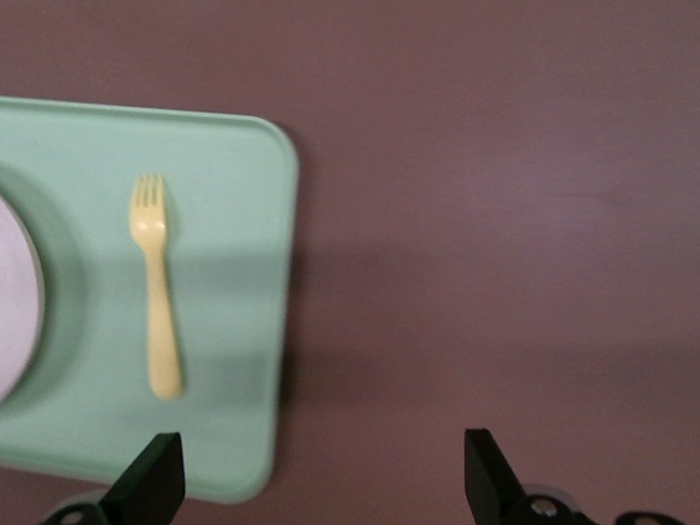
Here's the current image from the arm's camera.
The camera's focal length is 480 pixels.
Query: distance from camera to the spot at pixel (383, 29) in centimetres?
Result: 30.0 centimetres.
Query: How far is the fork @ (156, 286) from where the picture was taken in centimetres?
Result: Approximately 32.2 centimetres.
Query: depth of the tray @ (242, 212)
Measure in centimetres.
Result: 31.4 centimetres from the camera.
Query: What is the depth value of the spot at pixel (306, 261) in centimetres?
Result: Depth: 31.2 centimetres.
Query: How far off is the spot at pixel (226, 483) from whoever took this picture in centimetres?
Result: The spot at pixel (226, 483) sits about 32.5 centimetres away.
Query: What's farther from the viewpoint: the spot at pixel (77, 69) or the spot at pixel (482, 473)?
Result: The spot at pixel (77, 69), it's more distant.
Query: Kindly provide the distance between the spot at pixel (482, 473) and the spot at pixel (183, 92). Measure in centimetres.
Result: That's roughly 29.5 centimetres.
Query: Let me know the depth of the spot at pixel (460, 245). Measure in centimetres.
Result: 29.8 centimetres or so.
